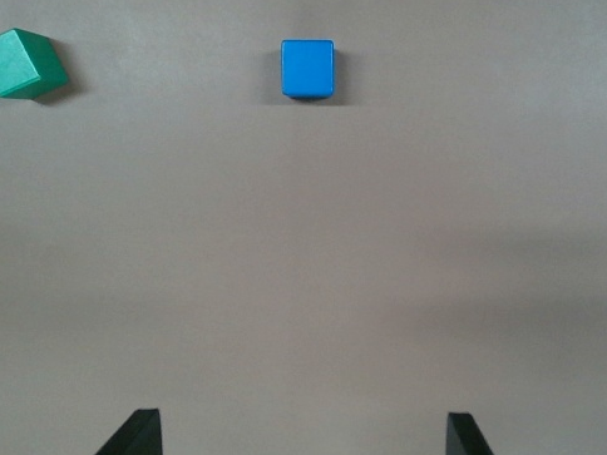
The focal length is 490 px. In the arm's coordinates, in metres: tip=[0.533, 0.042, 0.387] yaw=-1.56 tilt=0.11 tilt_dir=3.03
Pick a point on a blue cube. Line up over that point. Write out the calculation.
Blue cube: pixel (306, 58)
Going straight down, the gripper lands at: (333, 223)
Gap right in the image ≈ -0.021 m
Gap up in the image ≈ 0.167 m
Image right, in the arm's axes = (cos(yaw), sin(yaw)) = (cos(-1.56), sin(-1.56)) = (0.011, -1.000)
Image up, in the arm's axes = (-sin(yaw), cos(yaw)) = (1.000, 0.011)
Move = gap right · image right + gap up · image up = -0.021 · (0.011, -1.000) + 0.167 · (1.000, 0.011) = (0.167, 0.023) m
Goal = tip + move = (0.533, 0.042) + (0.167, 0.023) = (0.700, 0.065) m
Length of the move = √(0.167² + 0.023²) = 0.169 m
Lined up before moving (within 0.02 m)? 0.169 ≥ 0.02, so no
